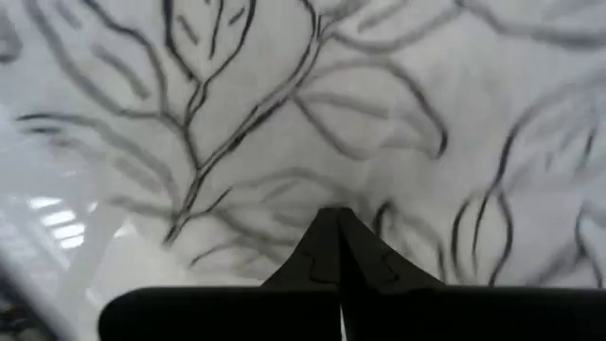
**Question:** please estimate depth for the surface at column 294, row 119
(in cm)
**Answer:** Around 10.0 centimeters.

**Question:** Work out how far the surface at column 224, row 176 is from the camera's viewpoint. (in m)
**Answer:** Around 0.111 meters.

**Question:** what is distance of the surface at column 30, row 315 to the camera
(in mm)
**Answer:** Around 149 millimeters.

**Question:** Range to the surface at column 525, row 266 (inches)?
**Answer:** Around 4.3 inches.

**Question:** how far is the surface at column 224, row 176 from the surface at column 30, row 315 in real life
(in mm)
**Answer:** Around 131 millimeters.

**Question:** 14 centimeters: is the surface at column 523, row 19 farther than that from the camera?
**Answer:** No.

